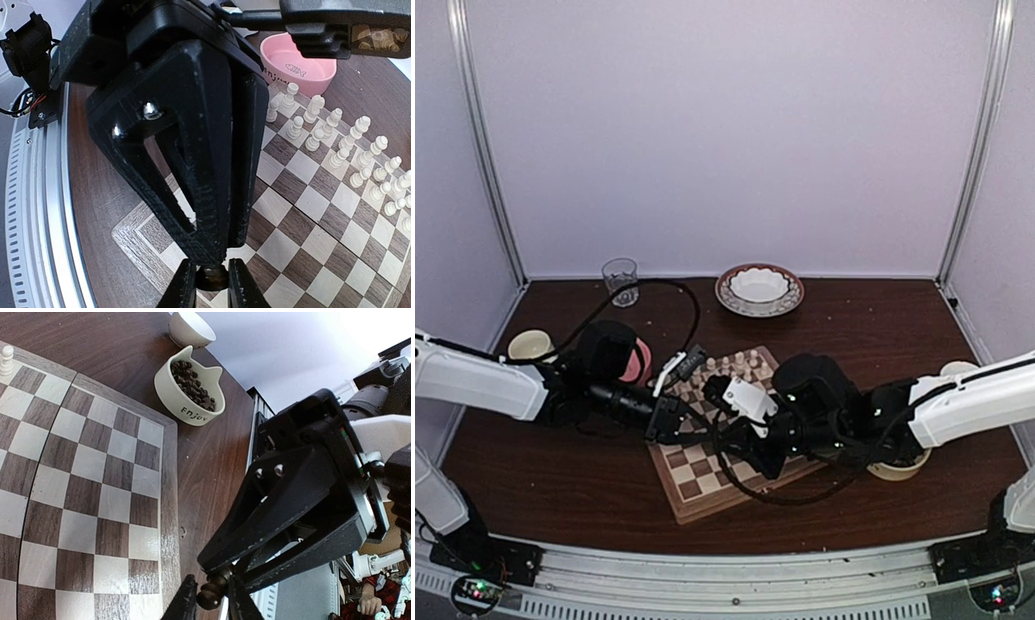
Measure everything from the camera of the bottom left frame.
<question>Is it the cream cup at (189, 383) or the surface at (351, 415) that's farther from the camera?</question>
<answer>the cream cup at (189, 383)</answer>
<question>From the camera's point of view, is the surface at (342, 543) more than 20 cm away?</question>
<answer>no</answer>
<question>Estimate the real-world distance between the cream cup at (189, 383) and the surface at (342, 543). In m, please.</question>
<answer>approximately 0.326 m</answer>
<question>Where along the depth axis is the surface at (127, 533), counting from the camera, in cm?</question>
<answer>approximately 17.1 cm</answer>
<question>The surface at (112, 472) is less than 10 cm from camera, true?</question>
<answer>no</answer>
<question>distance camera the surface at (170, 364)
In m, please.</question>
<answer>approximately 0.314 m</answer>
